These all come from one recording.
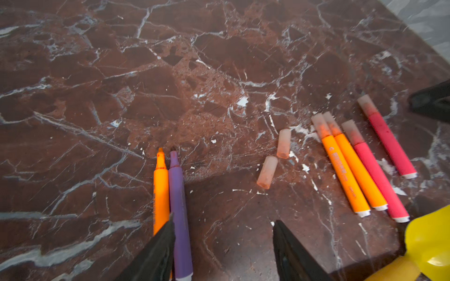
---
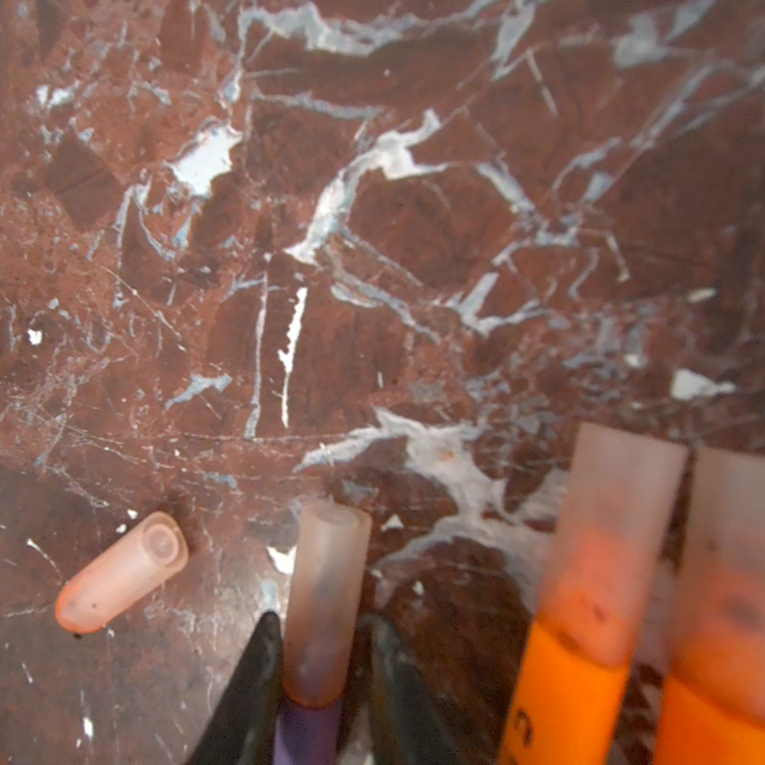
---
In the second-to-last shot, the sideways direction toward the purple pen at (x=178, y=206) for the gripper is left.
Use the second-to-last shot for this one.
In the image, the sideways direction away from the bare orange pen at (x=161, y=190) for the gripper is right.
